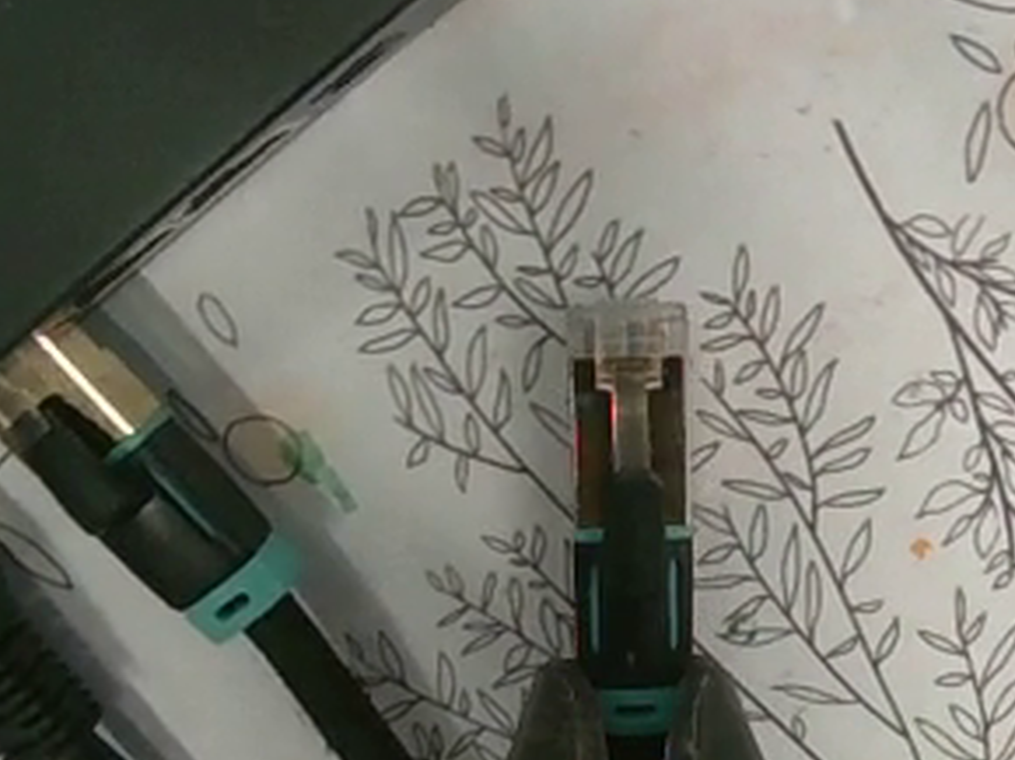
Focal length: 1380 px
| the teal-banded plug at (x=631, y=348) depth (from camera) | 13 centimetres. |
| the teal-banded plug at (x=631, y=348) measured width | 1 centimetre. |
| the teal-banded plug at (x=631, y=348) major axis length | 4 centimetres. |
